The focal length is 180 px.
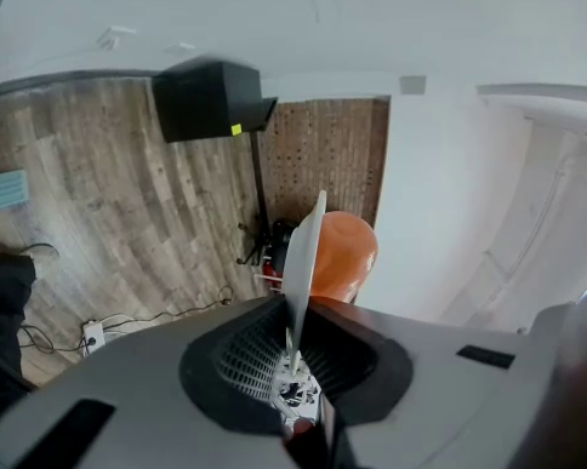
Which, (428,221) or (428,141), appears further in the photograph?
(428,221)

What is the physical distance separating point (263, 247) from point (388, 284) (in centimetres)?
182.9

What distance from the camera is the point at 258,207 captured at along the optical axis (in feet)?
7.55

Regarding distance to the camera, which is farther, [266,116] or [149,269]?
[266,116]

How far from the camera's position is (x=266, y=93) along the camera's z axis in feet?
4.42

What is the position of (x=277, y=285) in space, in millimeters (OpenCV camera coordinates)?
(-275, 875, 3105)

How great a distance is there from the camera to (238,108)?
741 millimetres

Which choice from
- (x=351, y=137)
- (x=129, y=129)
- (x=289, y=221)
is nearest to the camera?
(x=129, y=129)

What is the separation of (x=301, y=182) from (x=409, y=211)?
1.23 metres

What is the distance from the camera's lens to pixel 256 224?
230.0 cm

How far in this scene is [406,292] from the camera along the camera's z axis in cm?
250.9

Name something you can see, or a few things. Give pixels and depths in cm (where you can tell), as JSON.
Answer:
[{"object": "plate", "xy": [305, 252]}, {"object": "carrot", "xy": [341, 255], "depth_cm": 11.5}]

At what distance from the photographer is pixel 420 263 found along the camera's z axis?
7.037 feet

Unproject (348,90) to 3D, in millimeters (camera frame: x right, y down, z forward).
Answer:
(479, -1201, 1228)

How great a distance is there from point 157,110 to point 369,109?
5.694 ft

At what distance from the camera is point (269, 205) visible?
227.2 cm

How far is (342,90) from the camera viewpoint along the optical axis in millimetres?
1237

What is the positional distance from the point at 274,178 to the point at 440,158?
5.794 feet
